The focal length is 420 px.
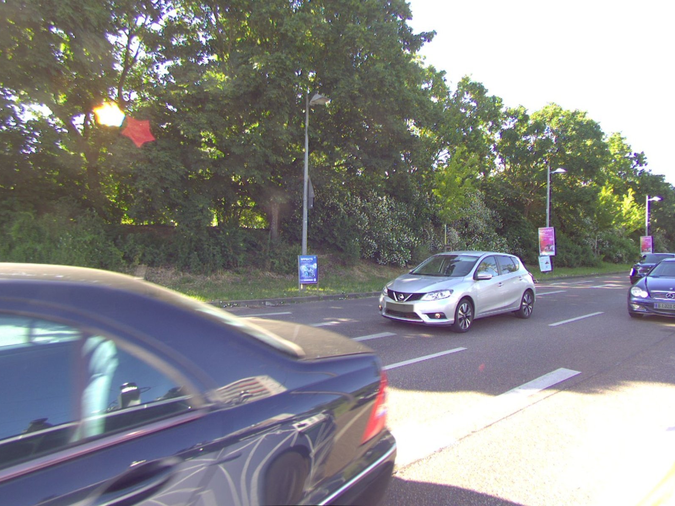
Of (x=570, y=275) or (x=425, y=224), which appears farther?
(x=570, y=275)

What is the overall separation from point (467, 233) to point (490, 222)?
2996mm

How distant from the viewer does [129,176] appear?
39.6 feet

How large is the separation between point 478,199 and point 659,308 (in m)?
18.7

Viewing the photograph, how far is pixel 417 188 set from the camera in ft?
80.0

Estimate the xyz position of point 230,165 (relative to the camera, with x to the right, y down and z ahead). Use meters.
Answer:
(-3.51, -2.77, 13.53)

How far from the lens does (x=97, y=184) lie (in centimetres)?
1680

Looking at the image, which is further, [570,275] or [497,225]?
[497,225]

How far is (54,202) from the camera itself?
15.1m

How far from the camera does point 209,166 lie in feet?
43.2

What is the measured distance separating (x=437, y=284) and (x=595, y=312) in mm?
5028

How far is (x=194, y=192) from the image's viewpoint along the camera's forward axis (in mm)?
13411

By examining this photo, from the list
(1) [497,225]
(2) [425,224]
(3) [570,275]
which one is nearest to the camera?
(2) [425,224]

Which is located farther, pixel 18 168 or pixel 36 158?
pixel 36 158

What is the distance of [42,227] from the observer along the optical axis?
12.0 metres

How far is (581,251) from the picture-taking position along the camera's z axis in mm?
33313

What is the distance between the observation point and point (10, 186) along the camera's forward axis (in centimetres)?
1390

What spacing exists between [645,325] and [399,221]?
14.5 meters

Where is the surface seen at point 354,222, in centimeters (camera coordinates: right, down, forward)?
(82, -147, 2059)

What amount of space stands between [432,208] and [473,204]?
344 centimetres

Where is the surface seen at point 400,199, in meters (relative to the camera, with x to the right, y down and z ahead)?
(3.73, -3.07, 25.05)

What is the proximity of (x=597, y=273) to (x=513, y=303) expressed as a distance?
22.6 metres

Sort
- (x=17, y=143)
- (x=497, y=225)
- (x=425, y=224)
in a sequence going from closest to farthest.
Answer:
(x=17, y=143)
(x=425, y=224)
(x=497, y=225)
